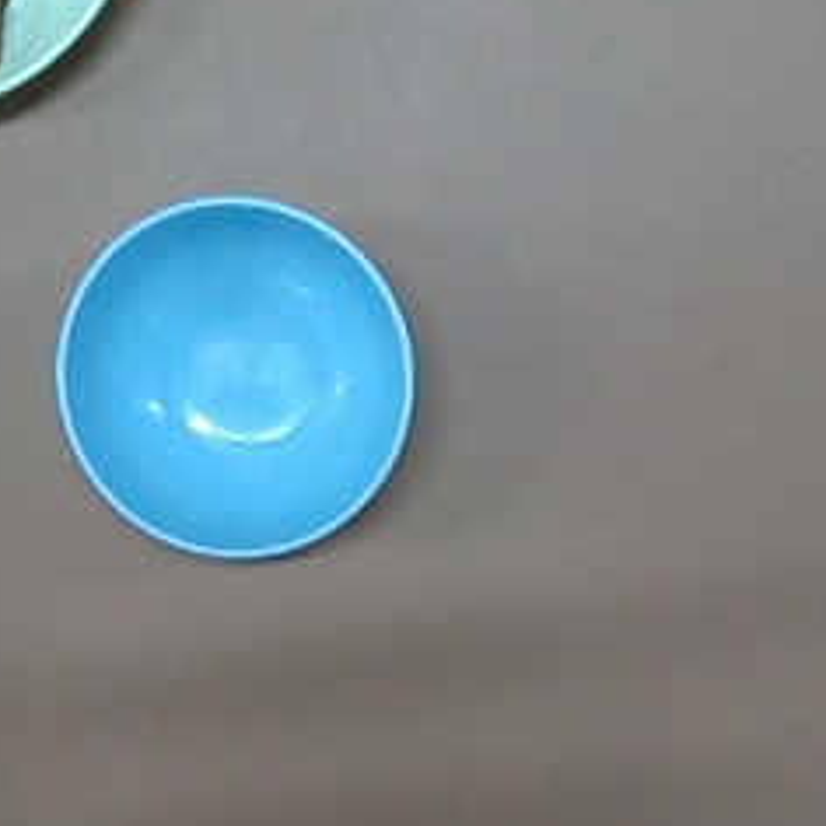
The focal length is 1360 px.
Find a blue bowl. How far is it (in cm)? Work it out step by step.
Position in the image: (232, 351)
Edge pixels: (234, 197), (234, 554)
Apparent size = 554 - 197 = 357 px
Actual size ≈ 13.6 cm
Depth = focal length * actual size / apparent size = 1360 * 13.6 / 357 = 51.8 cm
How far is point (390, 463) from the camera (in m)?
0.522
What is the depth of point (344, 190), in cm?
54.9
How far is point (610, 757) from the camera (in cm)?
60.0
